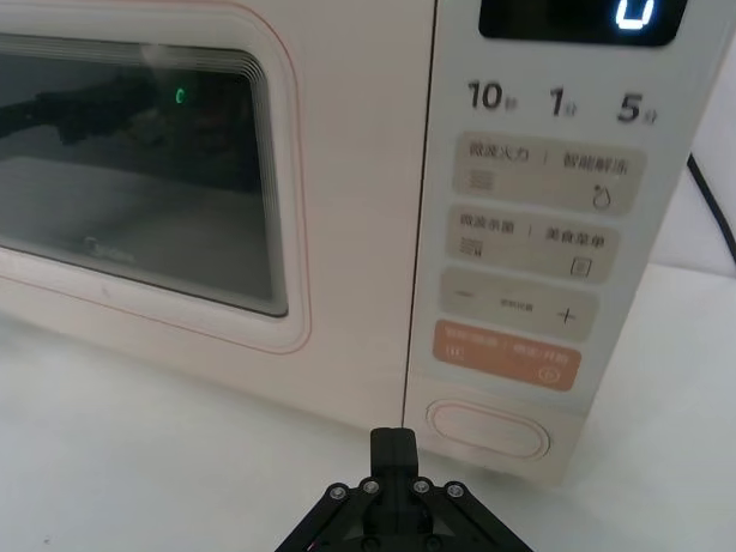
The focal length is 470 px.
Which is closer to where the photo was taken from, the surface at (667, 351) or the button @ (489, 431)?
Closer: the button @ (489, 431)
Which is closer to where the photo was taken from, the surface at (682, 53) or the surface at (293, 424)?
Closer: the surface at (682, 53)
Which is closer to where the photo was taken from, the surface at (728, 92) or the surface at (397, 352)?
Closer: the surface at (397, 352)
